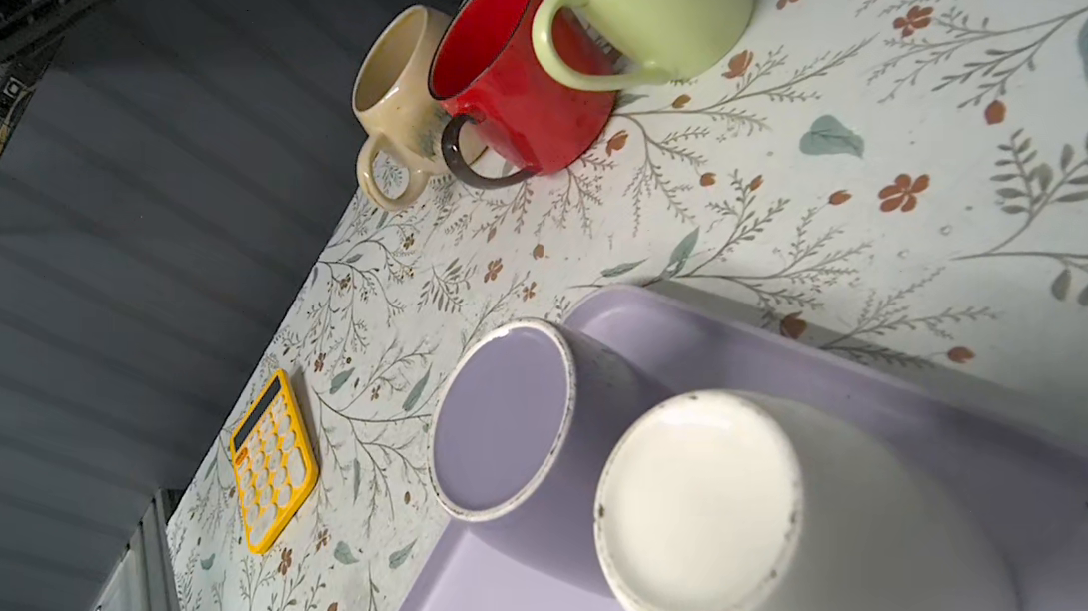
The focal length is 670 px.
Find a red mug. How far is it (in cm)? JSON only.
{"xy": [539, 120], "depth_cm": 39.2}
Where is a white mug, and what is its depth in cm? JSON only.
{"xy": [798, 565], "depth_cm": 13.4}
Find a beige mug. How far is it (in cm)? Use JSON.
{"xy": [392, 103], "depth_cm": 45.9}
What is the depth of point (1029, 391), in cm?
20.3
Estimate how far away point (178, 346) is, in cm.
72.8
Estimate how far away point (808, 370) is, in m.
0.250
